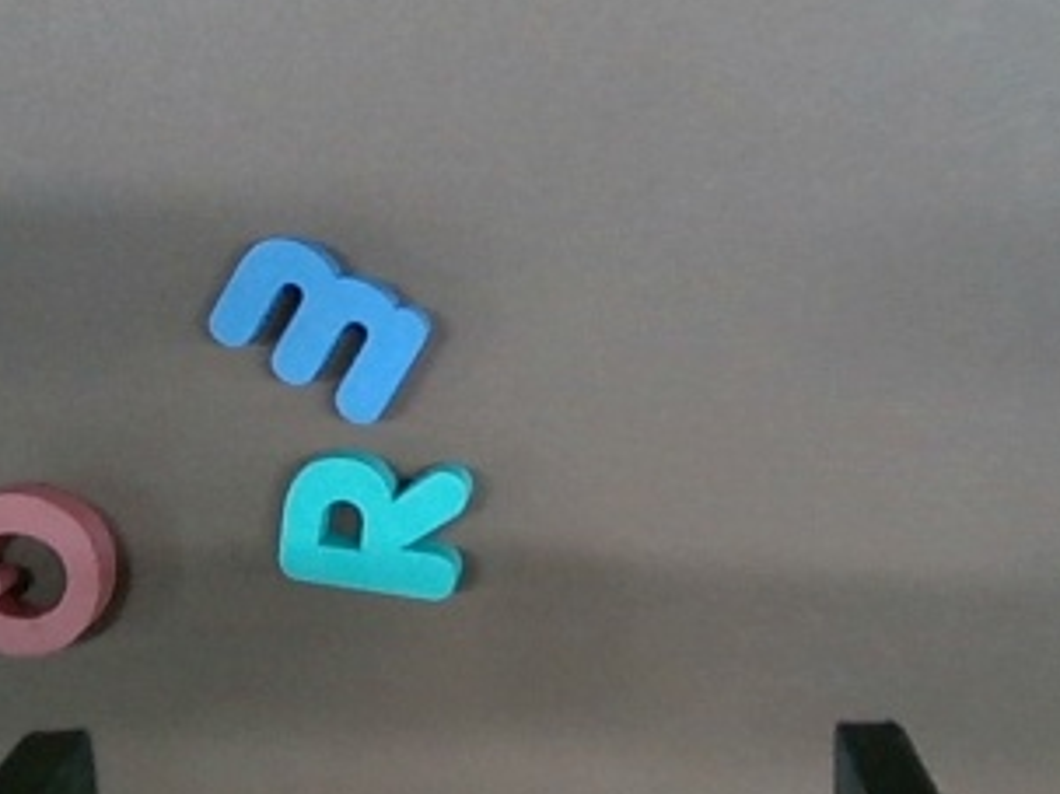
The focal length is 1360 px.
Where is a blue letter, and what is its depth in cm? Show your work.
Location: (281, 264)
Edges: (288, 379), (348, 277)
Apparent size = √((348 - 288)² + (379 - 277)²) = 118 px
Actual size ≈ 2.2 cm
Distance from the camera = focal length × actual size / apparent size = 1360 × 2.2 / 118 = 25.4 cm
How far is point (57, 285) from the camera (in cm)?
25.6
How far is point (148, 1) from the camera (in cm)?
24.8
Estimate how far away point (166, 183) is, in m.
0.253
